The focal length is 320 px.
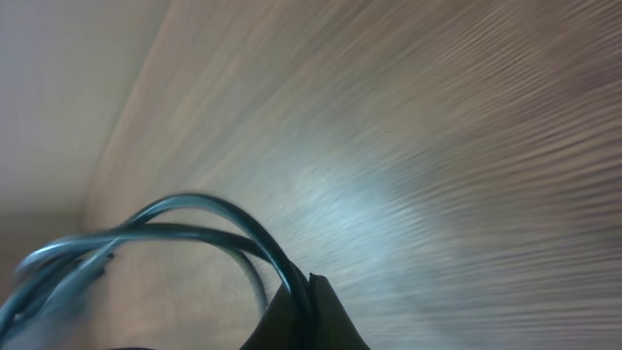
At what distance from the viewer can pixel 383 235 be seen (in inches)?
7.06

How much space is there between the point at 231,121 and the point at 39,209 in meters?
0.859

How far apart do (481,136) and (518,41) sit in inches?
1.65

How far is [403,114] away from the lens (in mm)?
170

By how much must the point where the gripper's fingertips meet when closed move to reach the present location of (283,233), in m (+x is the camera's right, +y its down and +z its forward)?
(-0.019, 0.011, 0.147)

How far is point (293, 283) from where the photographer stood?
0.080m

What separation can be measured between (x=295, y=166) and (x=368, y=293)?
9.9 cm

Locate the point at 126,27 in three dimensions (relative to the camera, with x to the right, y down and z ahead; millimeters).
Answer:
(-250, -202, 431)

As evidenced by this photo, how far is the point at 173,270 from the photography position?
0.396m

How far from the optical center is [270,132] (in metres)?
0.253

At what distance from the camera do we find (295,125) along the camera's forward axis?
0.232 meters

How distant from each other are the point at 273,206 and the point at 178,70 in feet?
0.801

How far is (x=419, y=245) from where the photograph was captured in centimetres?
16.4

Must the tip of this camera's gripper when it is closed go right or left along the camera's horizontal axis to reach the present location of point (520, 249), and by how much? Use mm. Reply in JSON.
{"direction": "right", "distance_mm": 90}

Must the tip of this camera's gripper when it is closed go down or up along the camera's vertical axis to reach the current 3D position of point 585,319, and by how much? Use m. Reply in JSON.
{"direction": "down", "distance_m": 0.019}

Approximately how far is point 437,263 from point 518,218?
0.142ft

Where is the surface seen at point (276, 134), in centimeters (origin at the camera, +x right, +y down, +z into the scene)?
(-2.5, -3.1, 24.8)

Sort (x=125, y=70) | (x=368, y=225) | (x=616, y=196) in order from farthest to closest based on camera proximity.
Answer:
(x=125, y=70) → (x=368, y=225) → (x=616, y=196)

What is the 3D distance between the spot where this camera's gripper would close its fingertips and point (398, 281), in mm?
95

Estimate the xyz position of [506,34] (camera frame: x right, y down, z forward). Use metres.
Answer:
(0.086, -0.060, 0.135)

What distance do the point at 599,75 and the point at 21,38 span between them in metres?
0.572

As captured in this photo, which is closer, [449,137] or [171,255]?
[449,137]

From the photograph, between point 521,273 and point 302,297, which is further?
point 521,273

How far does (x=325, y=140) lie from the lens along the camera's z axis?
0.693 feet

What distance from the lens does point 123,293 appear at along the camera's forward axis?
563 mm

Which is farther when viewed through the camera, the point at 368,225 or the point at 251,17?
the point at 251,17

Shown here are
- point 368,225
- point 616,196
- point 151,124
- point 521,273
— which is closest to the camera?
point 616,196
